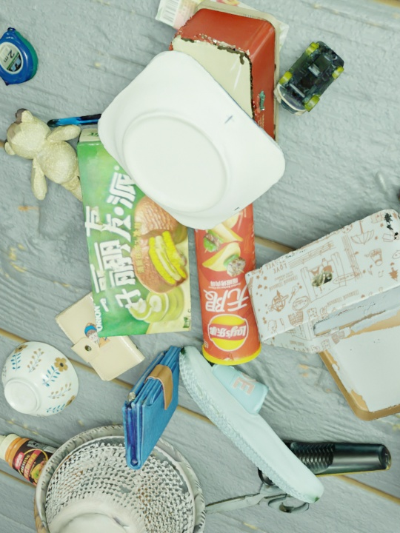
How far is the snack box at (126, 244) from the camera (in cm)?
78.1
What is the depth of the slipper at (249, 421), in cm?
82.5
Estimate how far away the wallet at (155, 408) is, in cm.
85.7
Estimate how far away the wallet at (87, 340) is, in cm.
91.7
